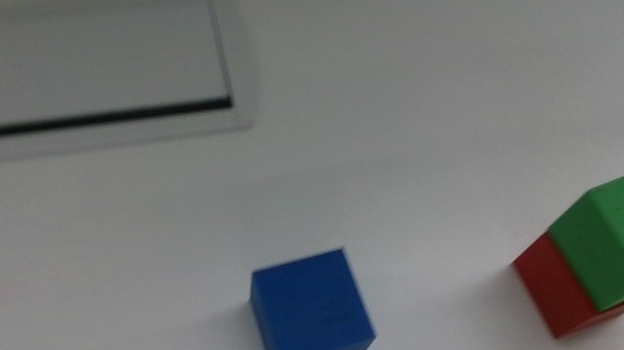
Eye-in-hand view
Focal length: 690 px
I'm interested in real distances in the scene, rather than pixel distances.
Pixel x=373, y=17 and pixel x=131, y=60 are 163 millimeters apart.
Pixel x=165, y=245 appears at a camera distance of 398 millimeters.
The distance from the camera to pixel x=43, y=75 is 445 millimeters.
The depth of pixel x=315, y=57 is 452 millimeters.
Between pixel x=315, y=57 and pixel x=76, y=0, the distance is 169 millimeters.
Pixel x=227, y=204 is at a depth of 409 millimeters.
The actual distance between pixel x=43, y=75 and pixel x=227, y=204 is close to 153 millimeters.
